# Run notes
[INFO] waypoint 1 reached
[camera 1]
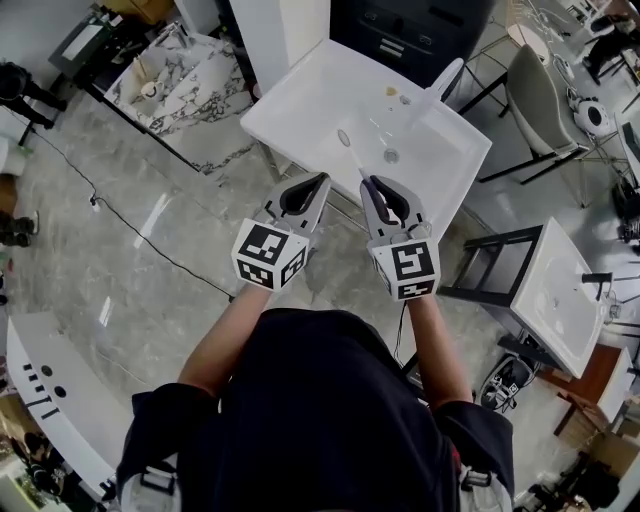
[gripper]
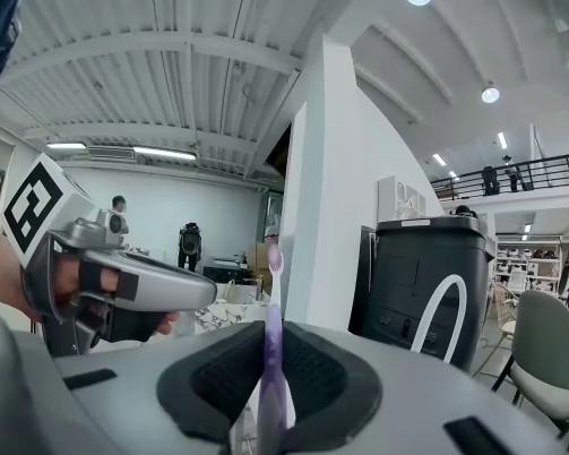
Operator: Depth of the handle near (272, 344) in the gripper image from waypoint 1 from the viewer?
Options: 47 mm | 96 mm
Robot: 96 mm
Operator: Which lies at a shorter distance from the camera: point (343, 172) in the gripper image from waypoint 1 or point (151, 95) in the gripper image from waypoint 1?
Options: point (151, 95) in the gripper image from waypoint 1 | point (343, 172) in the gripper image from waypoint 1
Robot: point (343, 172) in the gripper image from waypoint 1
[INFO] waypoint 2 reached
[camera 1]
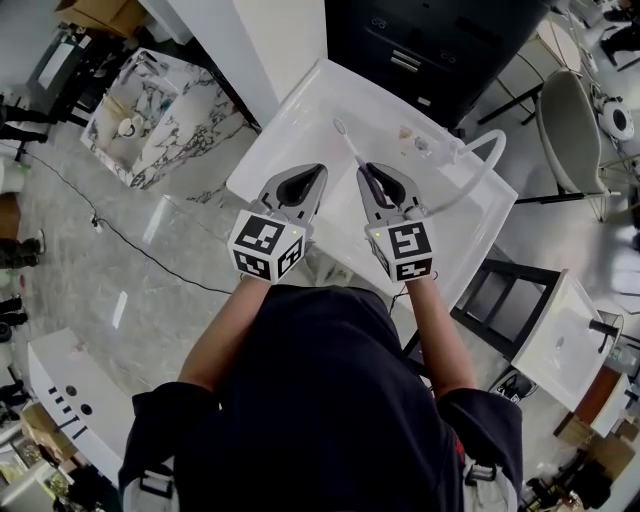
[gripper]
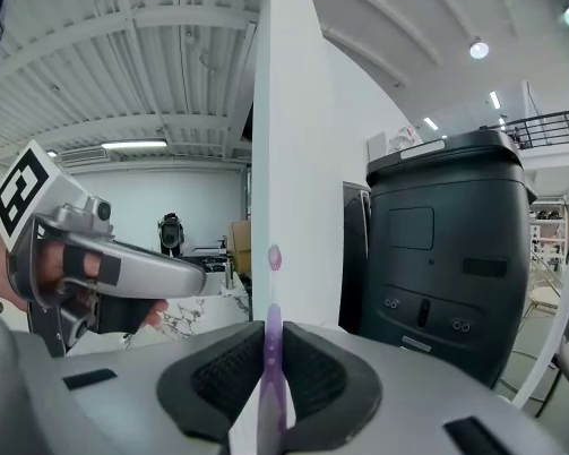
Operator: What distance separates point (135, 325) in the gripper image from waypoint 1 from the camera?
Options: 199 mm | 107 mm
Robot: 107 mm
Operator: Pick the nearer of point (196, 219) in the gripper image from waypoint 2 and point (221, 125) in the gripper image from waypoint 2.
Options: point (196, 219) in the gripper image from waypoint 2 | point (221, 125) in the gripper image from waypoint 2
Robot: point (221, 125) in the gripper image from waypoint 2
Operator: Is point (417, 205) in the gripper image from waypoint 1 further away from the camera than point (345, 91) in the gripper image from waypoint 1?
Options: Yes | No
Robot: Yes
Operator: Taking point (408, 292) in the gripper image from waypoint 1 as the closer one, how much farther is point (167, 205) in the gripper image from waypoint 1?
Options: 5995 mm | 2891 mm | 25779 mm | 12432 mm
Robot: 2891 mm
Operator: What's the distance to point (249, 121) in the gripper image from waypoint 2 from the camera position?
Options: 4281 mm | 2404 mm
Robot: 2404 mm
